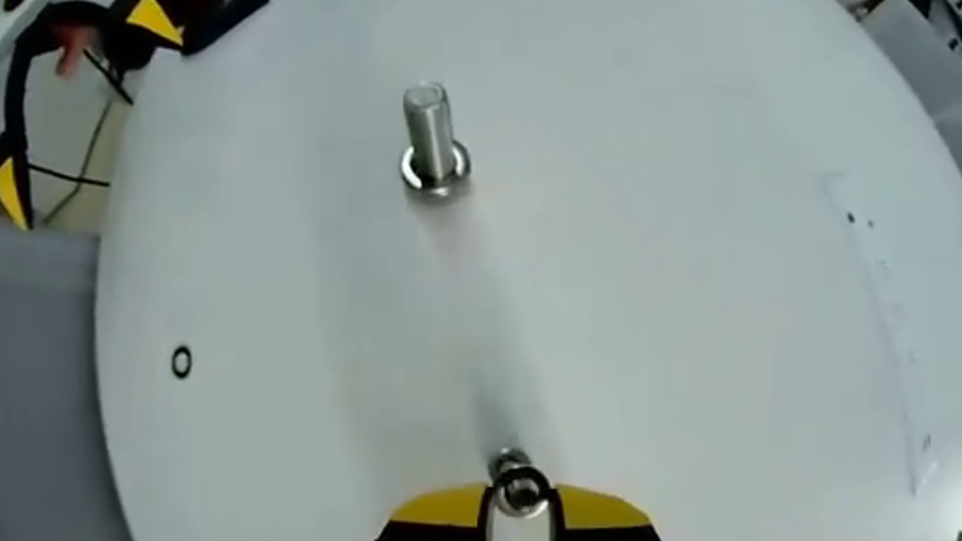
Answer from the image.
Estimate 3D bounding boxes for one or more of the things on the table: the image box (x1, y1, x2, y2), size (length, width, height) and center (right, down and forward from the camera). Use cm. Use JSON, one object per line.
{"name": "silver metal bolt", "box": [401, 82, 470, 197], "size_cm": [3.4, 2.4, 6.7], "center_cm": [-2.4, -5.6, 17.9]}

